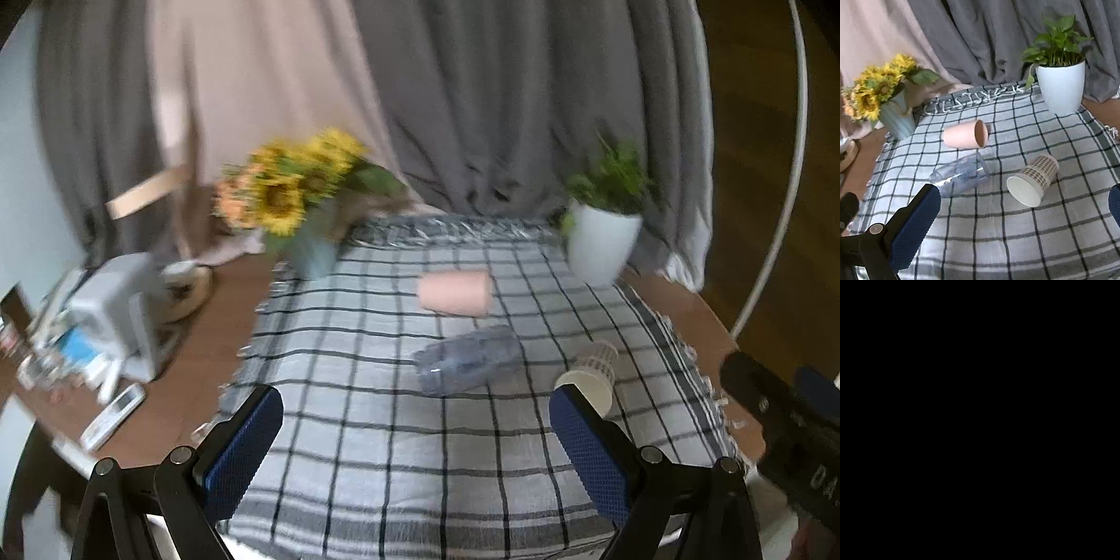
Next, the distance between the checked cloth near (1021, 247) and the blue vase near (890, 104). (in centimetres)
53.8
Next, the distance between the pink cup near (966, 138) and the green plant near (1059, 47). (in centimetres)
31.9
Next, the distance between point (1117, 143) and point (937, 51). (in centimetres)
65.6
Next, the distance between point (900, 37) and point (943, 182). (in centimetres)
49.8
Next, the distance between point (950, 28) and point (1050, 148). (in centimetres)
46.1
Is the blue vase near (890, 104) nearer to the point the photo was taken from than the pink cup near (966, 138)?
Nope.
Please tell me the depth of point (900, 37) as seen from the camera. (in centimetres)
60.2
